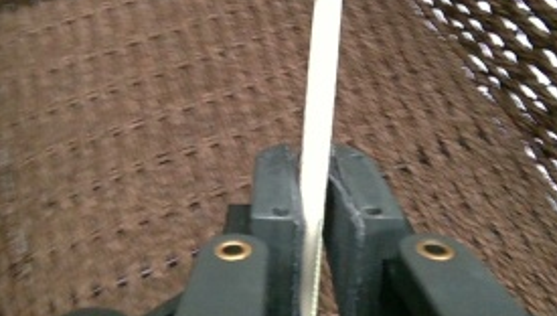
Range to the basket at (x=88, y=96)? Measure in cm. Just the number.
23.0

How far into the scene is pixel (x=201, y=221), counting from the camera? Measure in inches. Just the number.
8.1

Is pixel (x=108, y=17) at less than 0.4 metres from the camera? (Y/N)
Y.

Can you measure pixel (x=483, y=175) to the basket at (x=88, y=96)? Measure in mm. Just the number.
208

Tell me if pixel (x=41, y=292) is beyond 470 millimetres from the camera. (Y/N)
N.

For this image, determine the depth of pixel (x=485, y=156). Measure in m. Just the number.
0.226

